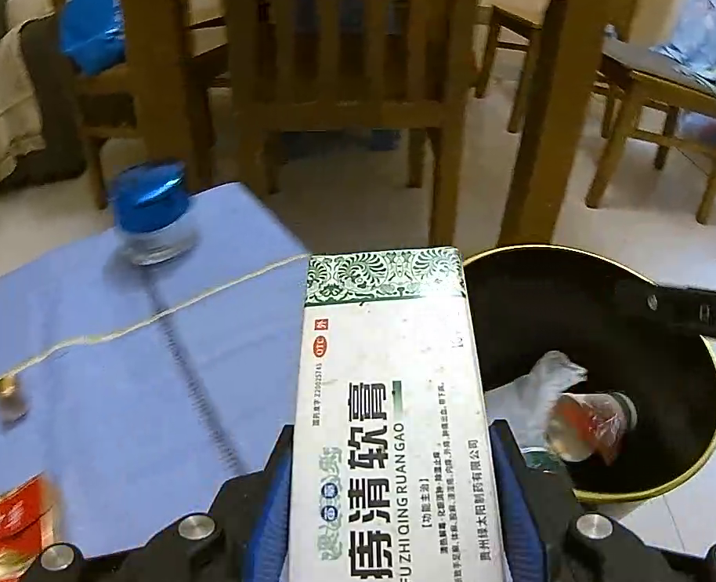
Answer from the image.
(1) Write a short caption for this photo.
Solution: Gripper holding a medicine box
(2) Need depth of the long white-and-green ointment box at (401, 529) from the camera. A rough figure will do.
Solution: Its depth is about 10 centimeters.
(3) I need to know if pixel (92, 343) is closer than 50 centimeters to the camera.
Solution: yes
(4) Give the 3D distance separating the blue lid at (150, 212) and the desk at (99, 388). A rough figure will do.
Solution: roughly 13 centimeters
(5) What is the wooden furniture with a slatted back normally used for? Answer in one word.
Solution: Sitting
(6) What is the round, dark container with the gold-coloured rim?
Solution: A trash bin
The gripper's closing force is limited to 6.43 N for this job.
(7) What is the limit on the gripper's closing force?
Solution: The gripper's closing force is limited to 6.43 N.
